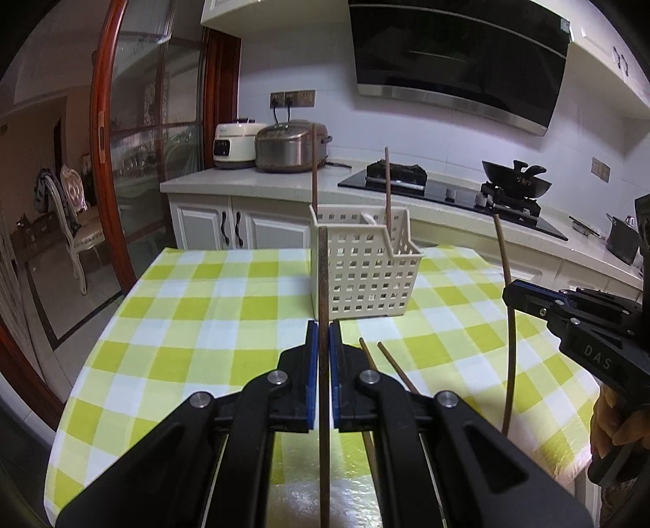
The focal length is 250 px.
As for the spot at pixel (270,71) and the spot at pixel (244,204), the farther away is the spot at pixel (270,71).
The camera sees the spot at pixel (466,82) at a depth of 68.6 centimeters.
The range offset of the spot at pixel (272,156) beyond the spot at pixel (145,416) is 69.6 centimeters.
